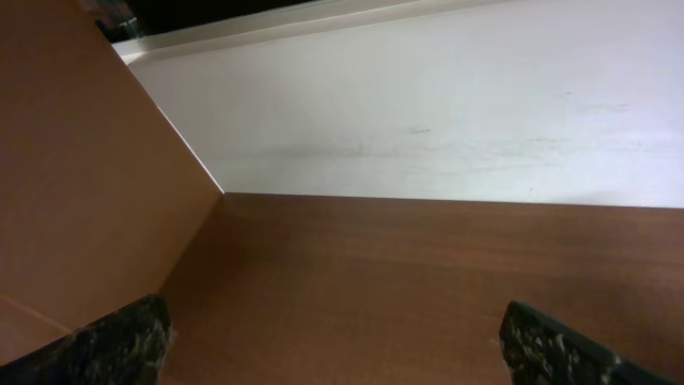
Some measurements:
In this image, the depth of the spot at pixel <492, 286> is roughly 54.9 cm.
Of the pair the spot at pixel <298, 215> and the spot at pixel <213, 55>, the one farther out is the spot at pixel <298, 215>.
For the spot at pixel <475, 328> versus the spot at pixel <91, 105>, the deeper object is the spot at pixel <91, 105>.
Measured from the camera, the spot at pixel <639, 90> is 44.5 cm away.
